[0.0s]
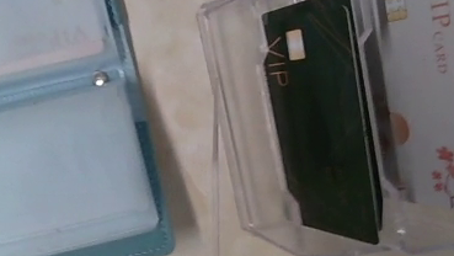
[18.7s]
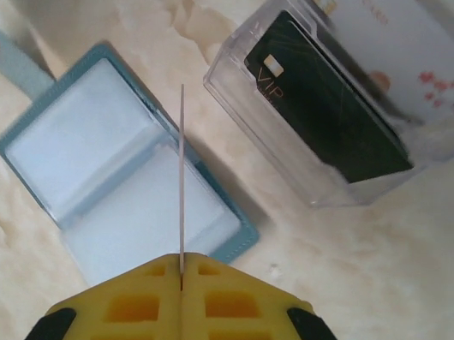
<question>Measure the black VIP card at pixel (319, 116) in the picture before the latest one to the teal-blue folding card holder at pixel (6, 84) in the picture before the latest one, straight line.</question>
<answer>about 5.0 in</answer>
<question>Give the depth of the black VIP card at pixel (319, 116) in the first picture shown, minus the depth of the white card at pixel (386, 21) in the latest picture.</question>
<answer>1.4 in</answer>
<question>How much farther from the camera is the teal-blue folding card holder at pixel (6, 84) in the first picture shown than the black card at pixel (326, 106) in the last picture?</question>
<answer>1.5 in</answer>
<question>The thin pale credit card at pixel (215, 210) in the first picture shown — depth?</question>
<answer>about 8.8 in</answer>
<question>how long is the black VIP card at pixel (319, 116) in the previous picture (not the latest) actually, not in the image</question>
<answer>about 3.5 in</answer>
